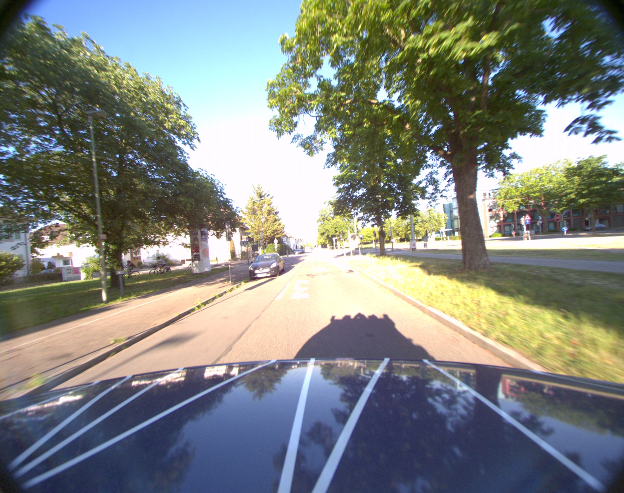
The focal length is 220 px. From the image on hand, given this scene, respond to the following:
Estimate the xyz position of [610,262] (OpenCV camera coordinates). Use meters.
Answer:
(10.89, 0.50, 8.04)

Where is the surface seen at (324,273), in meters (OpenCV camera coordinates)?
(0.68, 1.53, 13.60)

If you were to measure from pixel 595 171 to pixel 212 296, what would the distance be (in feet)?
124

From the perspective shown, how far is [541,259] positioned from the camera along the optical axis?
31.4ft

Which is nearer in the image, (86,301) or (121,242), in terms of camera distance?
(86,301)

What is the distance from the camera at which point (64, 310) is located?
7.91 meters

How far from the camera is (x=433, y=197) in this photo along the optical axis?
36.9 ft

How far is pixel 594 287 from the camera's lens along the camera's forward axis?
505 centimetres

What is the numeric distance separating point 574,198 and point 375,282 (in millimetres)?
33235

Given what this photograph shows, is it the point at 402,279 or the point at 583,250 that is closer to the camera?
the point at 402,279

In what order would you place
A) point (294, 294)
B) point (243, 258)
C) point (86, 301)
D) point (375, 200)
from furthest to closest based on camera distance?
point (243, 258) > point (375, 200) > point (86, 301) > point (294, 294)

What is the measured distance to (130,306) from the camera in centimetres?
797

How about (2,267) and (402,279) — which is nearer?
(402,279)

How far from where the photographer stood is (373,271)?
10952 millimetres

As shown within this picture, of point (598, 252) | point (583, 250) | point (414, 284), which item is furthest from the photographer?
point (583, 250)

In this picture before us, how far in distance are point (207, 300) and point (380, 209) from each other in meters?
14.2

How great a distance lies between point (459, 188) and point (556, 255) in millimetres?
8431

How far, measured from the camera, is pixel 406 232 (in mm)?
67745

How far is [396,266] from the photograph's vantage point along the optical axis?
12395 mm

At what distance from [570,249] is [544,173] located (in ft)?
179

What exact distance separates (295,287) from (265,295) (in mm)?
1713

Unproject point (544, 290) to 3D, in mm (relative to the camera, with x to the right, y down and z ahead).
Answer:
(5385, 966, 5112)

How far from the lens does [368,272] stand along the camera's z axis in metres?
11.2
